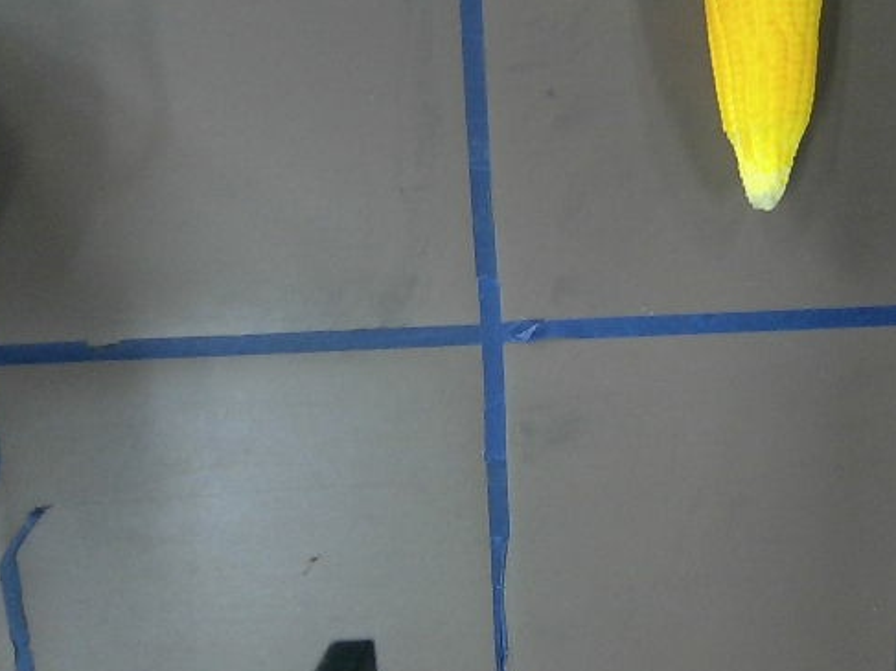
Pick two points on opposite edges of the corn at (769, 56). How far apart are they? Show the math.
True size ≈ 4.3 cm
Opposite edges: (711, 56), (815, 56)
Size in the image = 815 - 711 = 104 px
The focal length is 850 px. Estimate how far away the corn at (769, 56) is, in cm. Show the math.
Depth = focal length · true size / size in the image = 850 · 4.3 / 104 = 35.1 cm
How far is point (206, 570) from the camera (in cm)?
42.3
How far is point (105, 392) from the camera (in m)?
0.41
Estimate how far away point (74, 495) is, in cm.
41.4
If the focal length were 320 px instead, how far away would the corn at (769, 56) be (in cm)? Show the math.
Depth = focal length · true size / size in the image = 320 · 4.3 / 104 = 13.2 cm
